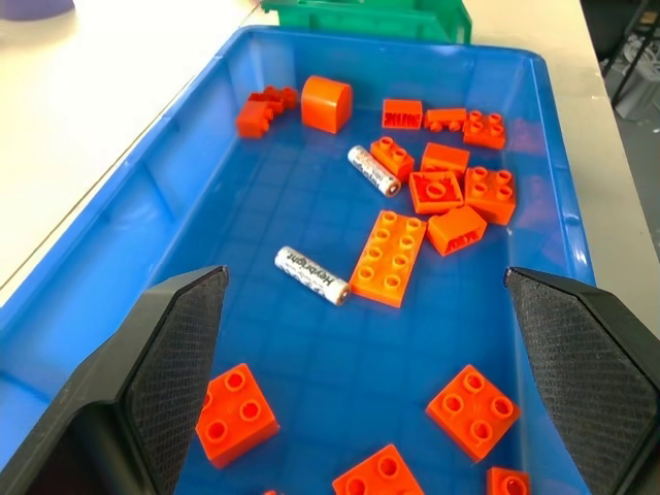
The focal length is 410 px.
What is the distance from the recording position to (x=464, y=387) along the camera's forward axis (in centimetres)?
18.0

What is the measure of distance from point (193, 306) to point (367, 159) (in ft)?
0.710

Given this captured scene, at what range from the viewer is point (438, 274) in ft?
0.760

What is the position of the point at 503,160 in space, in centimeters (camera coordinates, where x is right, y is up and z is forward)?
(12.6, 6.4, 29.1)

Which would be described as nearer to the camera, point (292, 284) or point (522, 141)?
point (292, 284)

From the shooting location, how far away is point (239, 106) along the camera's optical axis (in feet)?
1.024

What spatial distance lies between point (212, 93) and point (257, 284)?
139mm

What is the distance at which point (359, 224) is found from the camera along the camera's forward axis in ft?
0.839

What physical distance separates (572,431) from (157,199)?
0.218 m

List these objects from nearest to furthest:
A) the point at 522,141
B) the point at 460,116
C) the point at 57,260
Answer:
the point at 57,260, the point at 522,141, the point at 460,116

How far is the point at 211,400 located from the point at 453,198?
0.181 metres

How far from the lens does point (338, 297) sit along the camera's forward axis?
213mm

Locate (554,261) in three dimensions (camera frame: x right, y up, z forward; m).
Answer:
(0.104, -0.006, 0.185)

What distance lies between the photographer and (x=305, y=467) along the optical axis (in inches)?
6.73

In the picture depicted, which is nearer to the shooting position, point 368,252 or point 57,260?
point 57,260

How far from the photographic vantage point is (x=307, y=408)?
187 mm

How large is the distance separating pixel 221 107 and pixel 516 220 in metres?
0.211

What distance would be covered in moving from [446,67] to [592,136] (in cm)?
13.4

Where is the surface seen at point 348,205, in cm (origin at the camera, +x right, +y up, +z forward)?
(1.3, 2.8, 26.6)

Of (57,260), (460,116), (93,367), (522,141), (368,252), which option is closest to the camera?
(93,367)

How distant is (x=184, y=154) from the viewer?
0.820 feet

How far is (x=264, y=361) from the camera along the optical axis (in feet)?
0.661

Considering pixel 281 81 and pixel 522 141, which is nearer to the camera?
pixel 522 141
